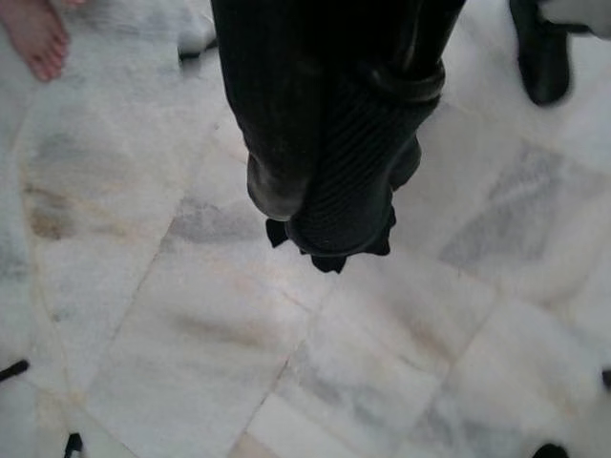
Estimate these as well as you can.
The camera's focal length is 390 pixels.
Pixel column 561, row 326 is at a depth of 23.2 in.
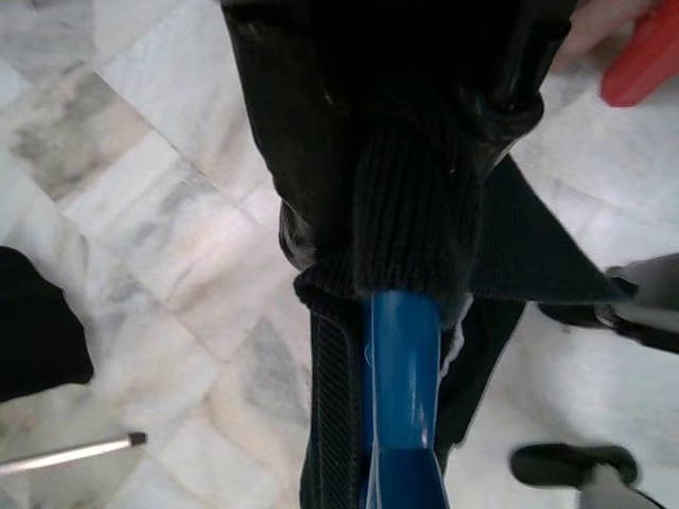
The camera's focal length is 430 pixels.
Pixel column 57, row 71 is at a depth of 33.8 in.
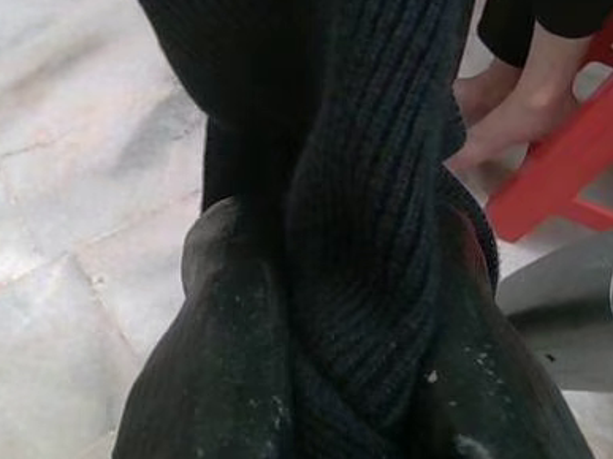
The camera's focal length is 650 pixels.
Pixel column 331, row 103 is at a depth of 2.4 in.
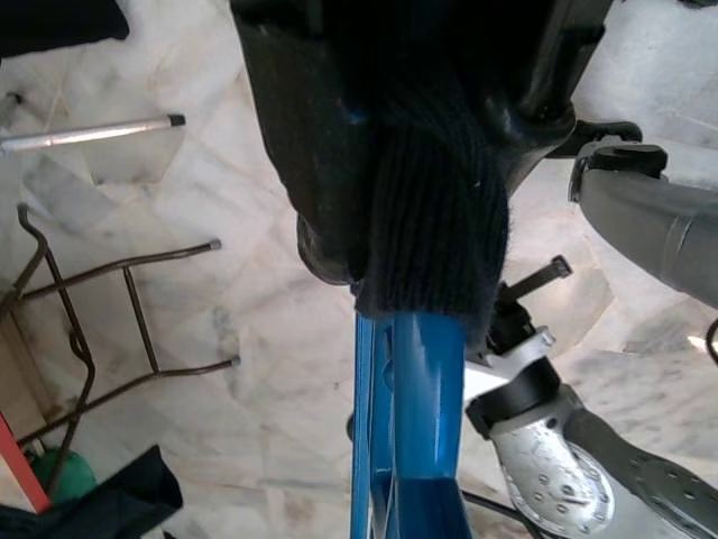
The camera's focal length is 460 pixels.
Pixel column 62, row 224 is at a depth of 40.5 in.
